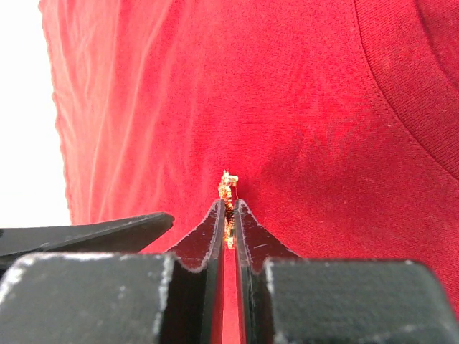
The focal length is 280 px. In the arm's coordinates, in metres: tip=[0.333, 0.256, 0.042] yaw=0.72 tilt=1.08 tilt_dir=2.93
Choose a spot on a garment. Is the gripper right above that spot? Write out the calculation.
Garment: pixel (324, 102)
Going straight down, the gripper lands at: (257, 200)
Error right in the picture ≈ 0.043 m
Error up in the picture ≈ 0.052 m
Picture right, in the arm's axes = (cos(yaw), sin(yaw)) = (cos(0.72), sin(0.72)) = (0.752, 0.659)
Picture up, in the arm's axes = (-sin(yaw), cos(yaw)) = (-0.659, 0.752)
Move = error right × picture right + error up × picture up = 0.043 × (0.752, 0.659) + 0.052 × (-0.659, 0.752) = (-0.002, 0.067) m
Target = tip + move = (0.333, 0.256) + (-0.002, 0.067) = (0.331, 0.323) m
Length of the move = √((-0.002)² + 0.067²) = 0.067 m
Lined up (within 0.02 m)? 0.067 ≥ 0.02, so no
